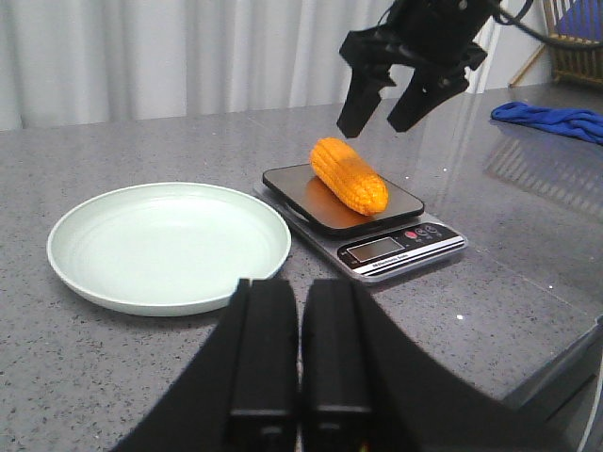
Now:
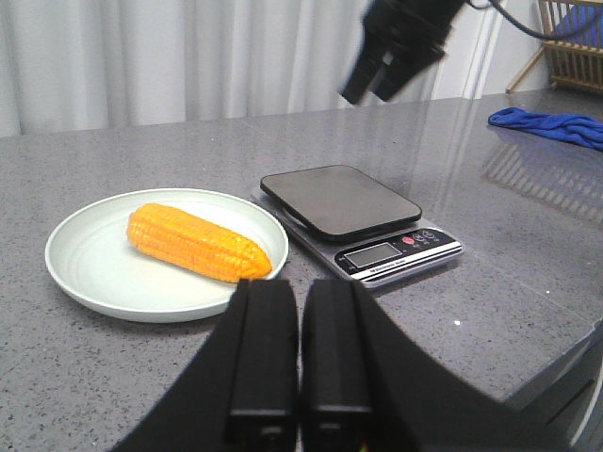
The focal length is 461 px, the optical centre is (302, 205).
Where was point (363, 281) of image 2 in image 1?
[365, 275]
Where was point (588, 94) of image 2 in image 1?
[591, 89]
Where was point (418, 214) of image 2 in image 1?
[421, 208]
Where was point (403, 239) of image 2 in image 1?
[406, 234]
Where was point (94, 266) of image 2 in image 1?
[96, 259]
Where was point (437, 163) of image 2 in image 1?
[439, 157]
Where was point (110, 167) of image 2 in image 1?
[112, 161]
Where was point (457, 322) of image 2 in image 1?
[460, 317]
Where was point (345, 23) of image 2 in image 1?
[347, 16]
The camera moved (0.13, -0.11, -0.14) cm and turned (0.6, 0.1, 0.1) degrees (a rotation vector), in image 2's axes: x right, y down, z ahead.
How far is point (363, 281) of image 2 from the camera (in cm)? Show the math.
Same point in image 1: (365, 275)
Lens distortion: small
With the camera's turn undone = (365, 275) rotated by (-0.6, -0.1, -0.1) degrees = (364, 280)
Shift in x = 364 - 363 = 1 px, too small to triangulate
Depth ~ 38.8 cm
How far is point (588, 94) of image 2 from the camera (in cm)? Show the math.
Same point in image 1: (591, 89)
Lens distortion: small
With the camera's turn undone = (591, 89) rotated by (-0.6, -0.1, -0.1) degrees = (589, 94)
Shift in x = 589 - 588 = 1 px, too small to triangulate
Depth ~ 135.3 cm
